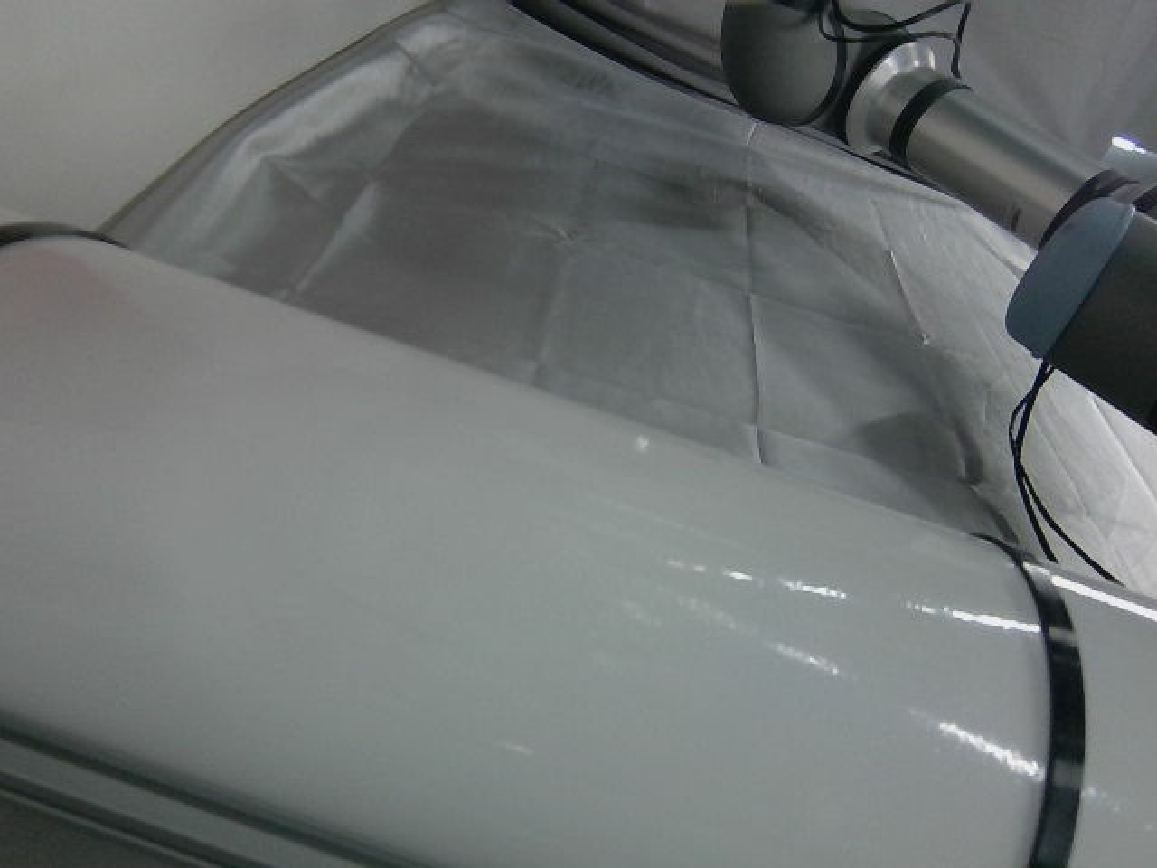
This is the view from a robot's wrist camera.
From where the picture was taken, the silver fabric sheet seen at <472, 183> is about 31.8 inches away.
